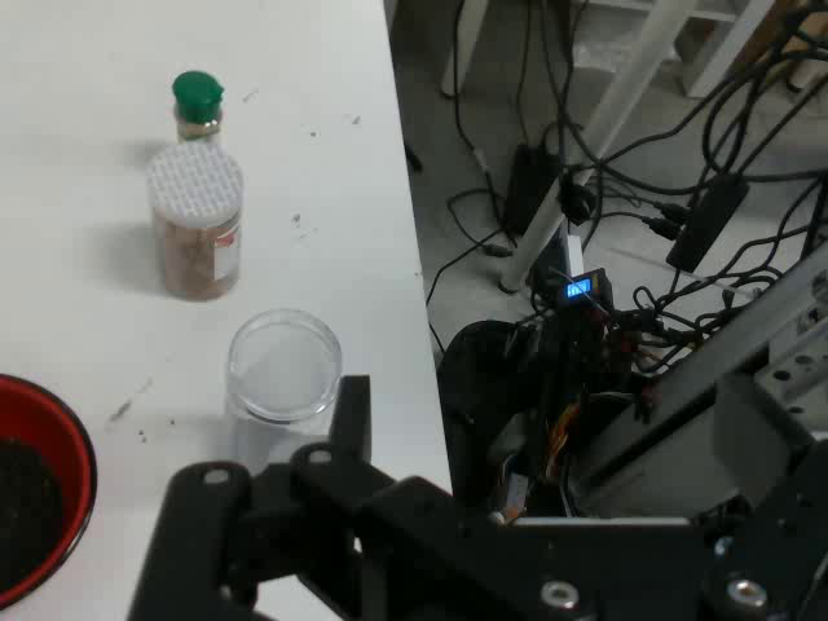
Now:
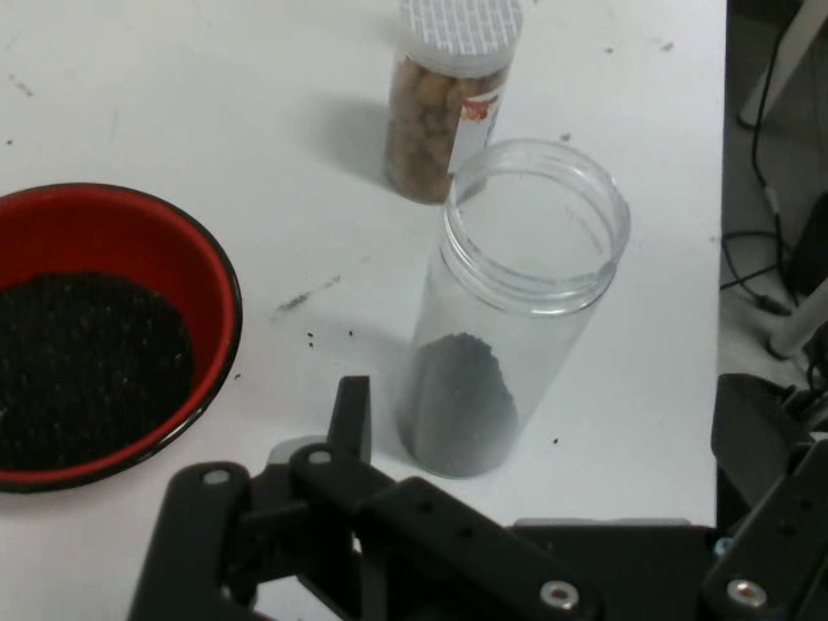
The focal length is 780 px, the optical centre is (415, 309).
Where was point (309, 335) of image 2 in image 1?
[140, 433]
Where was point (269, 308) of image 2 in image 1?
[102, 421]
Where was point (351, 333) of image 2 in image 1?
[173, 422]
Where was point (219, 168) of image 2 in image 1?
[25, 316]
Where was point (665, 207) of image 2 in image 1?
[379, 257]
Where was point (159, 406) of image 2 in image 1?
[46, 526]
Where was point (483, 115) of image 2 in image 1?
[231, 241]
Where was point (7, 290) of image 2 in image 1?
out of view
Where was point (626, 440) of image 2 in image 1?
[385, 439]
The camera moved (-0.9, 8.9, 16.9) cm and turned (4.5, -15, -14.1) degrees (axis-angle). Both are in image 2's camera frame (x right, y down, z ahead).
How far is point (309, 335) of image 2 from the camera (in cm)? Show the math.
In image 1: (140, 433)
Lens distortion: small
Without the rotation = (140, 433) rotated by (-4.5, 15, 14.1) degrees = (323, 444)
Shift in y = 444 - 335 = 109 px
Pixels from centre = 444 - 309 = 135 px
Depth = (focal length * move down - pixels from centre * move ahead) / shift = (780 * 8.9 - 135 * 16.9) / 109 = (6942 - 2281.5) / 109 = 4660.5 / 109 = 42.8 cm
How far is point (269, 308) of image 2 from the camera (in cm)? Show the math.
In image 1: (102, 421)
Lens distortion: small
Without the rotation = (102, 421) rotated by (-4.5, 15, 14.1) degrees = (294, 423)
Shift in y = 423 - 308 = 115 px
Pixels from centre = 423 - 309 = 114 px
Depth = (focal length * move down - pixels from centre * move ahead) / shift = (780 * 8.9 - 114 * 16.9) / 115 = (6942 - 1926.6) / 115 = 5015.4 / 115 = 43.6 cm
